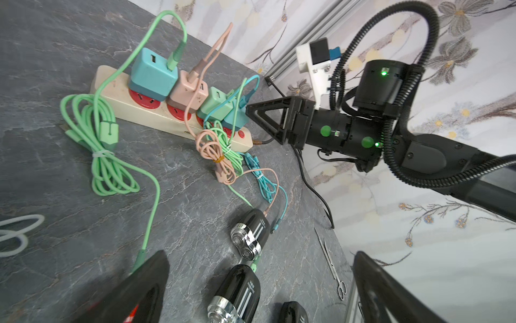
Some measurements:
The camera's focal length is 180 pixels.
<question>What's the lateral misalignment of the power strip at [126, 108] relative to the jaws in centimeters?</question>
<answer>Left 16.2 cm.</answer>
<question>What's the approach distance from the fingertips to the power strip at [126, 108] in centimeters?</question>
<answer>15.5 cm.</answer>
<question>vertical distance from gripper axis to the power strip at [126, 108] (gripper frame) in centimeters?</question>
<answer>Up 4.2 cm.</answer>
